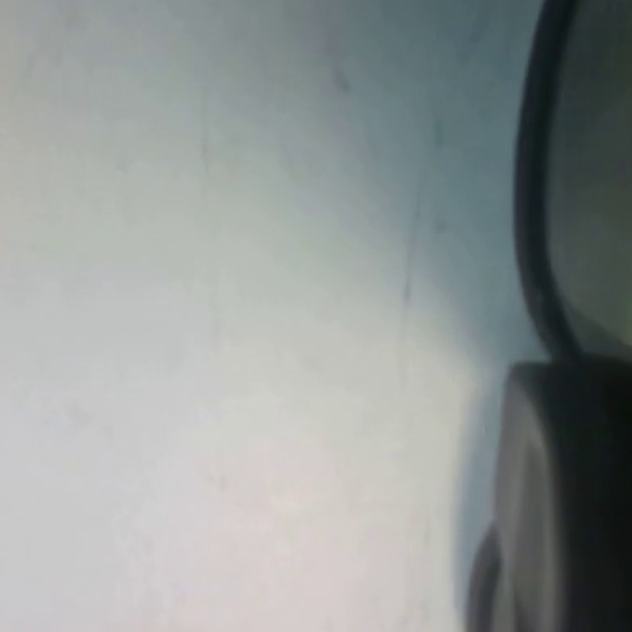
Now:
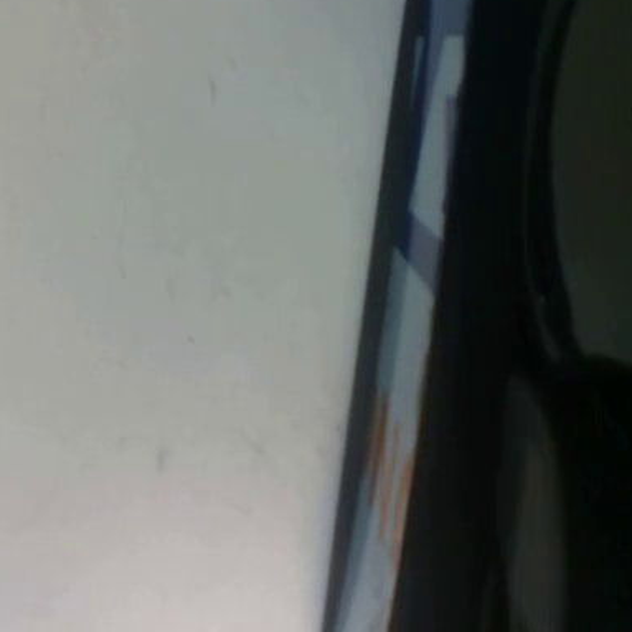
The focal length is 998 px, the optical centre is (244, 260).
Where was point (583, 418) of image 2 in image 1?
on the gripper
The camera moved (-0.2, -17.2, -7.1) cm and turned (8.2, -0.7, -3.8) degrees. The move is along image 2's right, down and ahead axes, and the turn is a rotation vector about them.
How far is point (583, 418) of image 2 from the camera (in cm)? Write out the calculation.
Match in image 1: it moves with the camera, so can't triangulate
Depth by eye ≈ 10.0 cm
